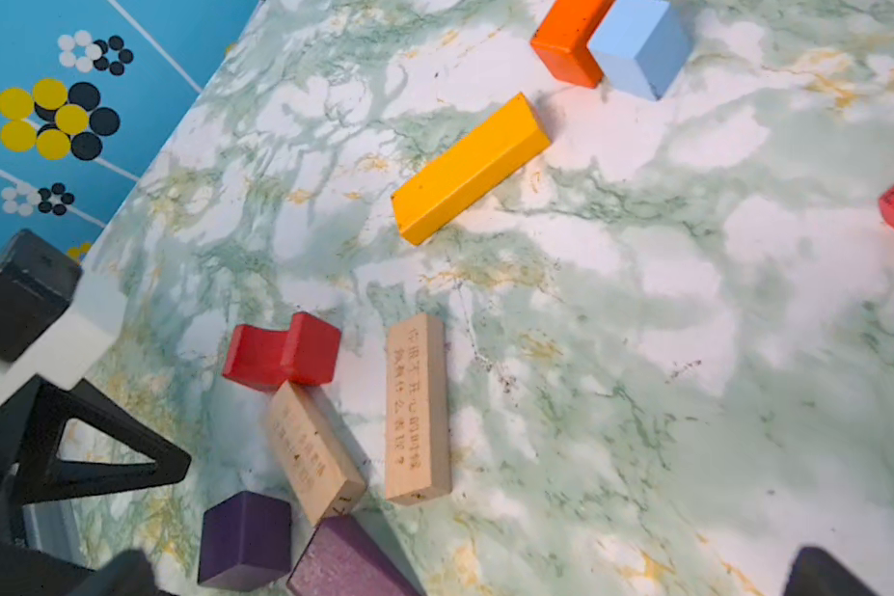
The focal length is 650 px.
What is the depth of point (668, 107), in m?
0.289
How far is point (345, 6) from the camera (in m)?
0.528
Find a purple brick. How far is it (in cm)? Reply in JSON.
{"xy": [349, 584], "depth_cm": 25.5}
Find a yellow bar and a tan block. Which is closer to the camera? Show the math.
Yellow bar: pixel (451, 183), depth ≈ 32.7 cm
Tan block: pixel (413, 343), depth ≈ 29.3 cm
Compare the depths: 29.3 < 32.7
Closer to the camera: tan block
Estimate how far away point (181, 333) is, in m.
0.446
